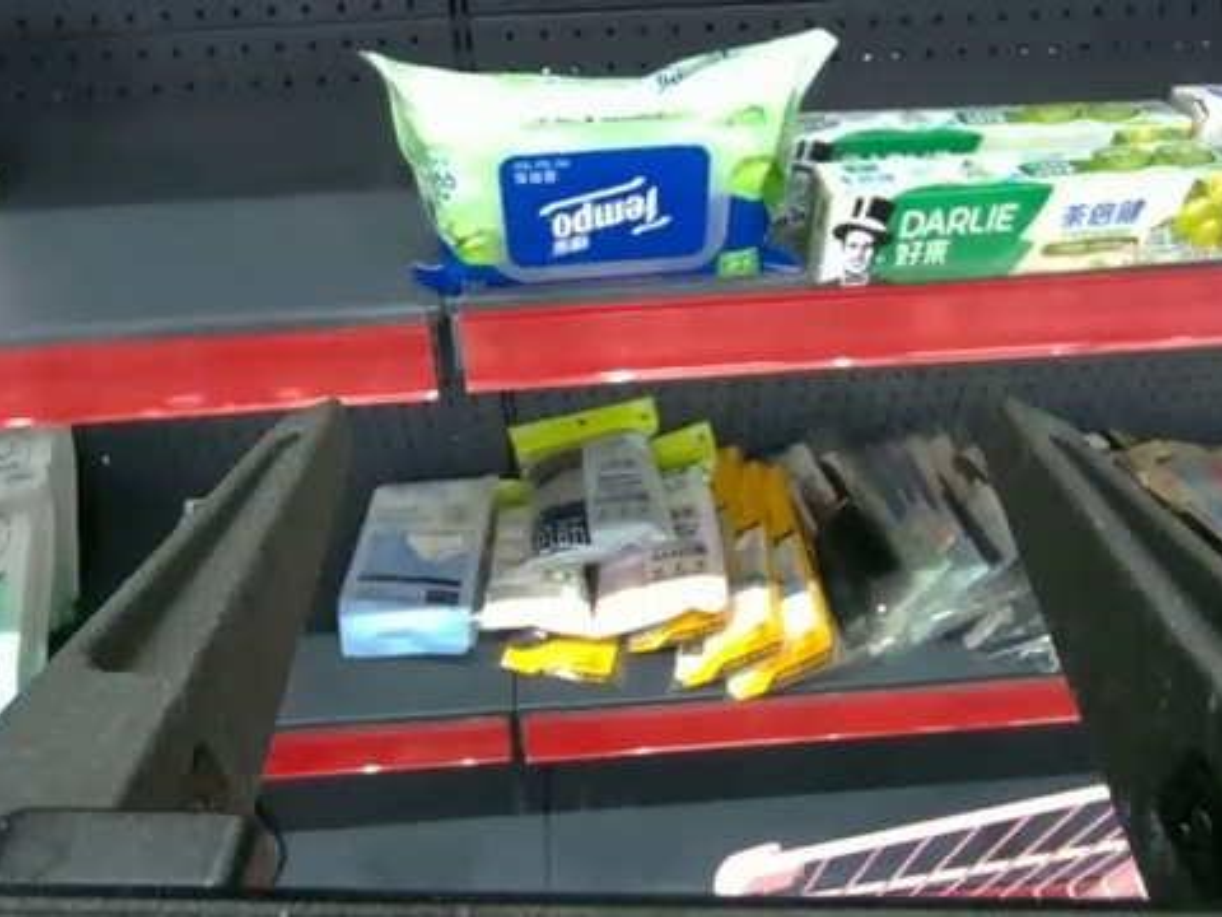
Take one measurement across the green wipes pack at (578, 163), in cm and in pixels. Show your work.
True span ≈ 16.8 cm
Edge pixels: (417, 172), (790, 153)
Span in pixels = √((790 − 417)² + (172 − 153)²) = 373 px
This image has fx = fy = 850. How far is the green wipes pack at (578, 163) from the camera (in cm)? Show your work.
Depth = focal length × true span ÷ span in pixels = 850 × 16.8 ÷ 373 = 38.3 cm
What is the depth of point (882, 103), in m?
0.600
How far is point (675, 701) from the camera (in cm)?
72.9
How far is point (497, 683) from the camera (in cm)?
74.6
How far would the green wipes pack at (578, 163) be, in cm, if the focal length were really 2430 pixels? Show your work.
Depth = focal length × true span ÷ span in pixels = 2430 × 16.8 ÷ 373 = 109.4 cm
